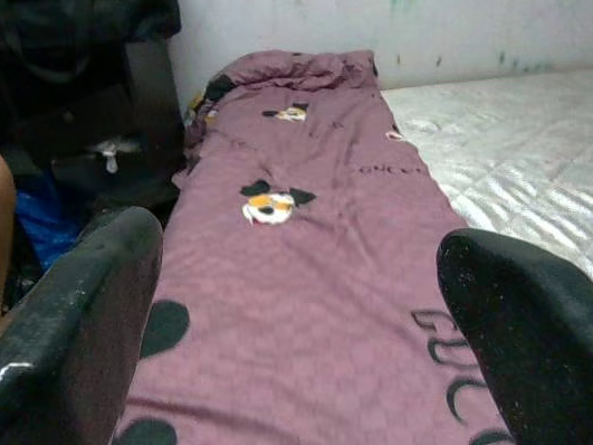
### Out of pixel (392, 135) and pixel (577, 174), which one is the farther away?
Pixel (392, 135).

### How far is it from pixel (18, 83) over to pixel (392, 135)?
82.9 centimeters.

### Which one is less deep in the scene, pixel (531, 200) or pixel (480, 274)?
Pixel (480, 274).

### Checking: how far is pixel (82, 151) from my camera right now?
106.8 centimeters.

